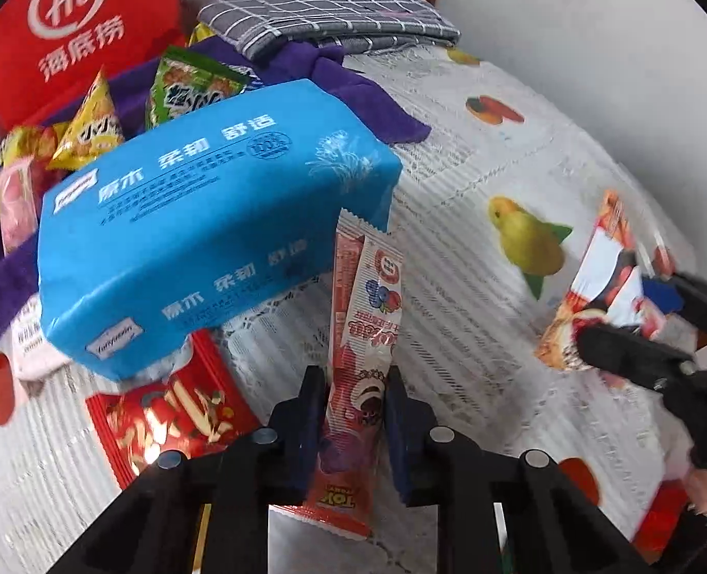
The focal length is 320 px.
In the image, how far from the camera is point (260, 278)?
12.2 centimetres

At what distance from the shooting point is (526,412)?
0.406 feet

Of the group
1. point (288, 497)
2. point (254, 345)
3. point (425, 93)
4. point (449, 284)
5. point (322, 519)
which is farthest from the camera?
point (425, 93)

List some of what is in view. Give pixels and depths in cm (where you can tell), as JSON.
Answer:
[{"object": "fruit-print table cover", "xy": [485, 184], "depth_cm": 19.6}, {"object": "red paper bag", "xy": [73, 20]}, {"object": "purple cloth", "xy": [357, 91], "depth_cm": 17.6}, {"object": "red snack packet", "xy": [166, 416]}, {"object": "folded grey checked cloth", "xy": [325, 0]}, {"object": "blue tissue pack", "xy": [202, 241], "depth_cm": 9.0}]

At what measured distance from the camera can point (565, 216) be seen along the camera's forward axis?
194 millimetres

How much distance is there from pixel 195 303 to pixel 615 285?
16.2 centimetres

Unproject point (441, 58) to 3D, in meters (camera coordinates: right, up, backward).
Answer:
(0.114, 0.296, -0.319)

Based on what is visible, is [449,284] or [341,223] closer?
[341,223]

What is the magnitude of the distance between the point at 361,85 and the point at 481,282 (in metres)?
0.146

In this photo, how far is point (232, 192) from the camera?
0.095 meters

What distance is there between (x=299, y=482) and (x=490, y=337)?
0.112m

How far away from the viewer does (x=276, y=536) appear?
0.091 m

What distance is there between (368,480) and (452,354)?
2.62 inches

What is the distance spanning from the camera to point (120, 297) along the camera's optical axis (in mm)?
80

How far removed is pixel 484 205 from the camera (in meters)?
0.185

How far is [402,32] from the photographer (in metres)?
0.285

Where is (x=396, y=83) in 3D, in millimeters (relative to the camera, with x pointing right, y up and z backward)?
(42, 197, -259)

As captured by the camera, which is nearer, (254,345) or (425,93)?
(254,345)
